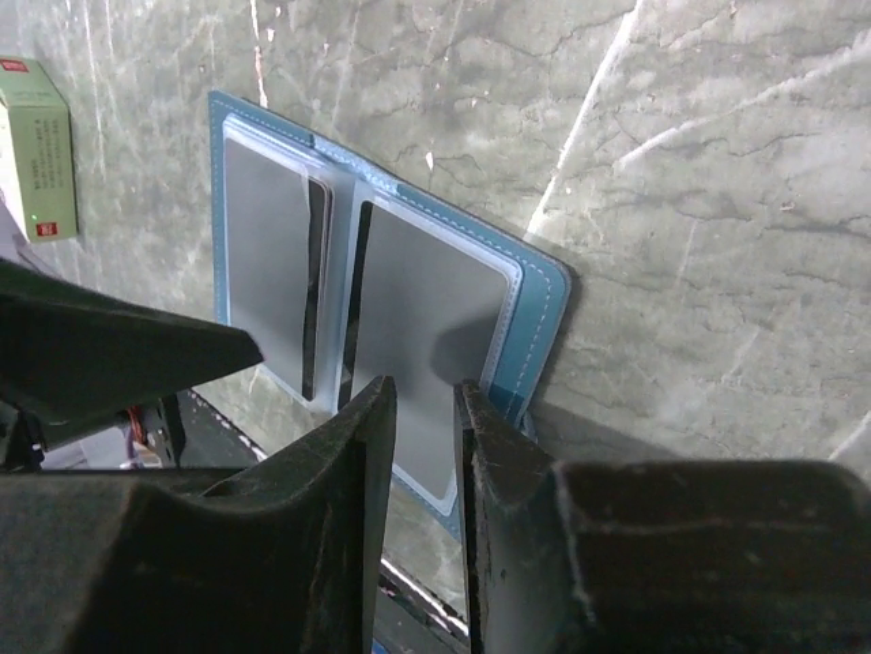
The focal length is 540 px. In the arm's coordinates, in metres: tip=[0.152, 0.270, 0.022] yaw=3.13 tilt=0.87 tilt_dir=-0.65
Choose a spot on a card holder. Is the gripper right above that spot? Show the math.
Card holder: pixel (361, 278)
Spot straight below the gripper: (454, 373)
Gap right in the image: about -0.038 m
Gap up in the image: about 0.020 m
Image right, in the arm's axes = (cos(yaw), sin(yaw)) = (cos(3.13), sin(3.13)) = (-1.000, 0.012)
Image up, in the arm's axes = (-sin(yaw), cos(yaw)) = (-0.012, -1.000)
Move = gap right * image right + gap up * image up = -0.038 * (-1.000, 0.012) + 0.020 * (-0.012, -1.000) = (0.038, -0.020) m
New position = tip + move = (0.152, 0.270) + (0.038, -0.020) = (0.190, 0.250) m
Distance to move = sqrt(0.038^2 + (-0.020)^2) = 0.043 m
Lined up (within 0.02 m)? 0.043 >= 0.02, so no
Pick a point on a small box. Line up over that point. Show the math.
Small box: pixel (37, 194)
Spot straight below the gripper: (454, 373)
Gap right in the image: about -0.368 m
Gap up in the image: about 0.010 m
Image right, in the arm's axes = (cos(yaw), sin(yaw)) = (cos(3.13), sin(3.13)) = (-1.000, 0.012)
Image up, in the arm's axes = (-sin(yaw), cos(yaw)) = (-0.012, -1.000)
Move = gap right * image right + gap up * image up = -0.368 * (-1.000, 0.012) + 0.010 * (-0.012, -1.000) = (0.368, -0.014) m
New position = tip + move = (0.152, 0.270) + (0.368, -0.014) = (0.520, 0.256) m
Distance to move = sqrt(0.368^2 + (-0.014)^2) = 0.368 m
Already lined up (within 0.02 m)? 0.368 >= 0.02, so no
